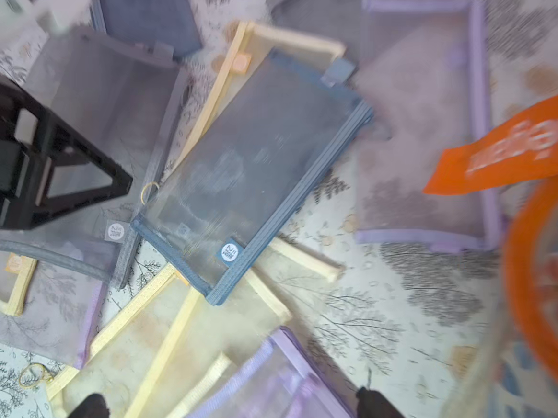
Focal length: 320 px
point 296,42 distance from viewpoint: 36.1 cm
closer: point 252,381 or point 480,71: point 252,381
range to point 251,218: 29.8 cm
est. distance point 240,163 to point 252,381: 18.7 cm
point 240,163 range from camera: 31.1 cm
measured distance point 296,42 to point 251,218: 18.8 cm
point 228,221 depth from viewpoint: 29.9 cm
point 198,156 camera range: 31.5 cm
